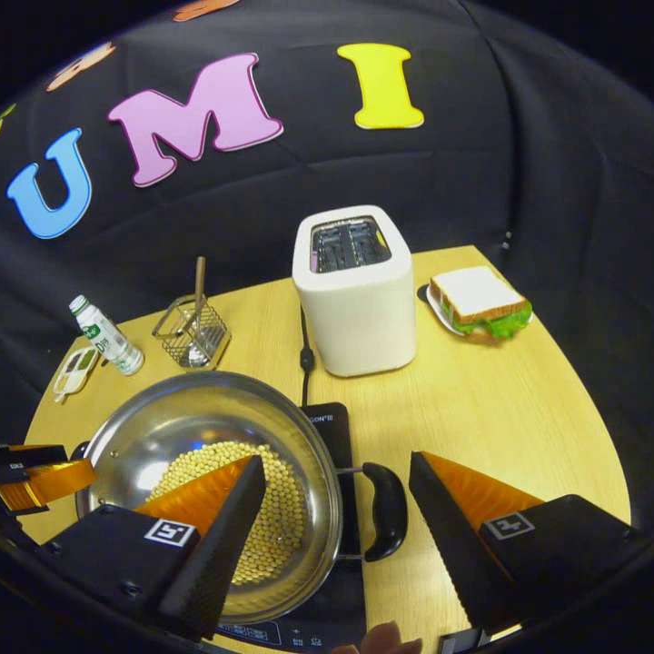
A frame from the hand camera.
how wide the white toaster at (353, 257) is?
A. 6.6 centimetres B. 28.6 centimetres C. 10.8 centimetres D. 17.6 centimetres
C
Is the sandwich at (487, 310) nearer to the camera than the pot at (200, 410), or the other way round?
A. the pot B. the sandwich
A
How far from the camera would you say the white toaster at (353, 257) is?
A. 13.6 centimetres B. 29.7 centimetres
B
